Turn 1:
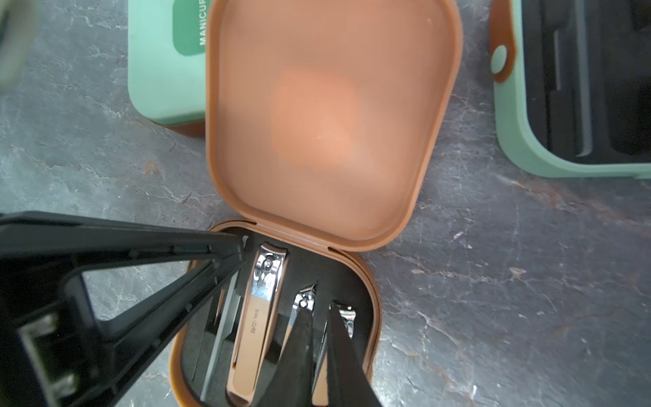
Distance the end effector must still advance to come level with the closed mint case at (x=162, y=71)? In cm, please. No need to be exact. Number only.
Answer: 9
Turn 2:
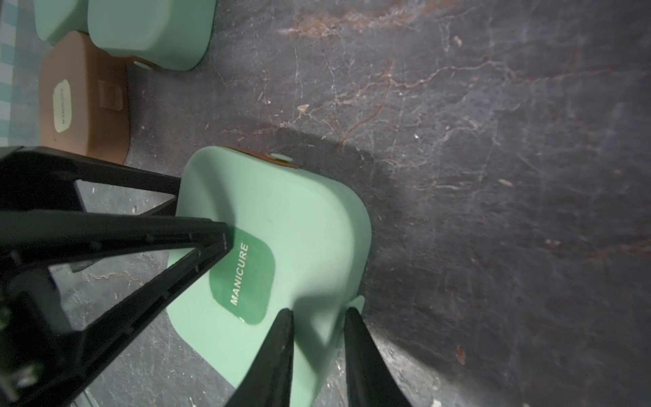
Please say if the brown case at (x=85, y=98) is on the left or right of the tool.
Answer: left
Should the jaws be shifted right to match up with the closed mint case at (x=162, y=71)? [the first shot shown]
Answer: No
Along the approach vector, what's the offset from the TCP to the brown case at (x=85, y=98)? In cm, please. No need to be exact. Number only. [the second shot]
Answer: 13
